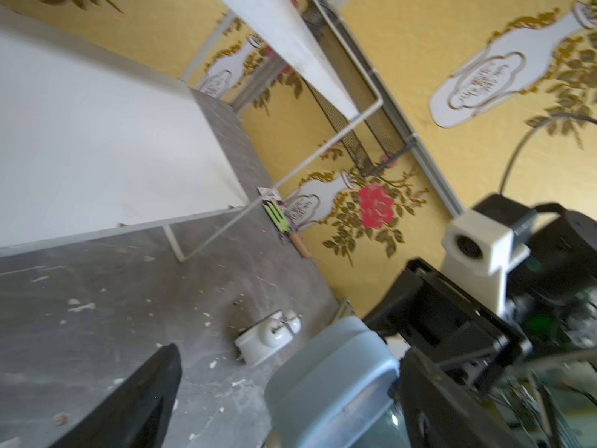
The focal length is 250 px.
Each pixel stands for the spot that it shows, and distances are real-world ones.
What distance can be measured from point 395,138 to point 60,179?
2.302ft

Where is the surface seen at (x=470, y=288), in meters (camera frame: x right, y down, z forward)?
(0.136, 0.048, 0.211)

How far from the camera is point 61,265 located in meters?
0.27

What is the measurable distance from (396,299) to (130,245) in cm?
34.5

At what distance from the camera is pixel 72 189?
0.17 meters

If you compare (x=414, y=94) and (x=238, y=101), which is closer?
(x=414, y=94)

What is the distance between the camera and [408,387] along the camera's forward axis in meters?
0.09

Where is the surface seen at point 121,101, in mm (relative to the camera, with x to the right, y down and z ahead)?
(-177, -114, 238)

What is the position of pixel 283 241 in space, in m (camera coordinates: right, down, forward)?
(-0.042, 0.045, 0.696)

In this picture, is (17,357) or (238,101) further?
(238,101)

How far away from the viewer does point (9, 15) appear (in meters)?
0.18

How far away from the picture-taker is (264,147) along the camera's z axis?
0.89 m

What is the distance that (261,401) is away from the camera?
0.40 m

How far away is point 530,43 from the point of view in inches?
23.88

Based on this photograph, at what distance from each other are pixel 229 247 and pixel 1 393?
338 mm

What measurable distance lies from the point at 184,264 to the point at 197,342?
0.12 metres

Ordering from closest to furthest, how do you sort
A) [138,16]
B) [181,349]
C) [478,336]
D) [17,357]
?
1. [478,336]
2. [17,357]
3. [181,349]
4. [138,16]

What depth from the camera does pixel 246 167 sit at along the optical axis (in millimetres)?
725

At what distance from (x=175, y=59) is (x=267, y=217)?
449 millimetres

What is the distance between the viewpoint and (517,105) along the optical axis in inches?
24.74

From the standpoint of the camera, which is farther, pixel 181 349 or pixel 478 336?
pixel 181 349

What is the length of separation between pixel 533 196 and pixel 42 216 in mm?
874

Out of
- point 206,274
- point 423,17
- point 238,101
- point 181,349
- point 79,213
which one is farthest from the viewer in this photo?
point 238,101
